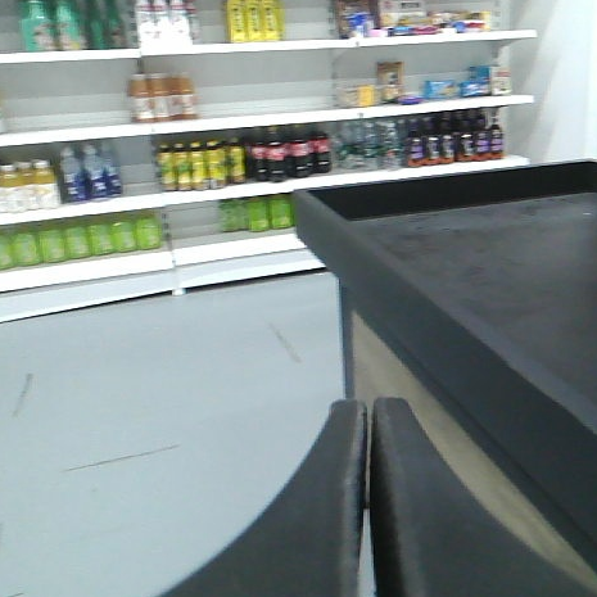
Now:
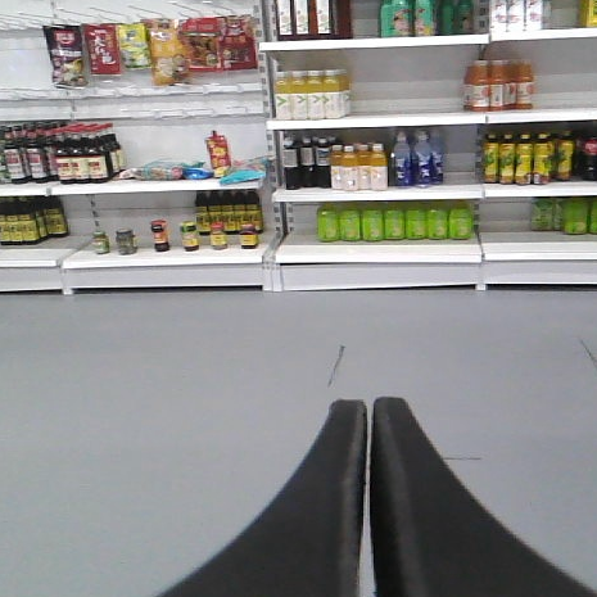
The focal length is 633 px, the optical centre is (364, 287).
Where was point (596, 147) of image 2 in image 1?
[261, 151]
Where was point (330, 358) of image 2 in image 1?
[16, 389]
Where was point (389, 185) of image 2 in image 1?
[63, 202]
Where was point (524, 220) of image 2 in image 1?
[213, 223]
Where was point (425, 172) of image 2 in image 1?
[100, 186]
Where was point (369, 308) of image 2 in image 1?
[59, 331]
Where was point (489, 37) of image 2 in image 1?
[140, 52]
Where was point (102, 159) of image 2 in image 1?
out of view
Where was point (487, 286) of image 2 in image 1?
[184, 290]
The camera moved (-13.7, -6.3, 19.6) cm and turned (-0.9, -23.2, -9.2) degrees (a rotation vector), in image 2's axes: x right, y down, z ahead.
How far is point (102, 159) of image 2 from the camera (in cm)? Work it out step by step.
Same point in image 1: out of view, so can't triangulate
Depth ≈ 271.2 cm
